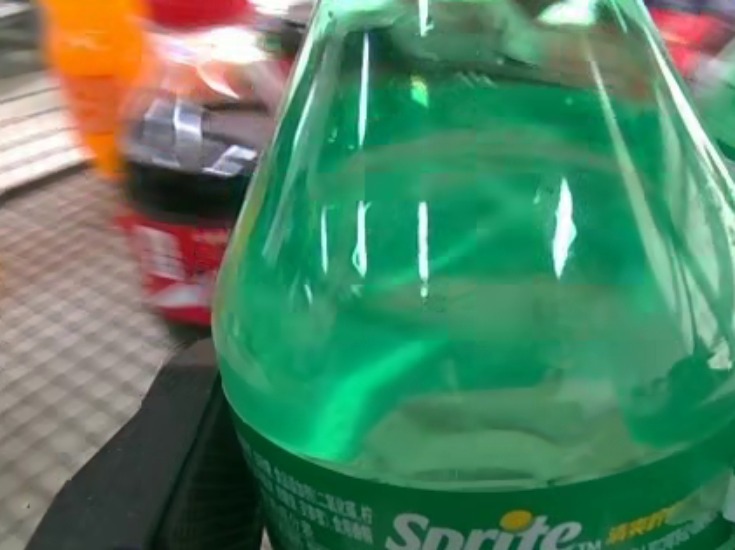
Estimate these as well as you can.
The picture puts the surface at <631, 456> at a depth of 2 inches.
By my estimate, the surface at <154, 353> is 12 inches from the camera.
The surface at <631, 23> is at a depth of 3 inches.
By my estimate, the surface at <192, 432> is 3 inches from the camera.
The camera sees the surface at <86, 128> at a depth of 16 inches.
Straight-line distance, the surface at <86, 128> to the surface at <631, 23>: 16 inches.
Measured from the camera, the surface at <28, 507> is 9 inches away.
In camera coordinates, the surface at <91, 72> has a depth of 15 inches.
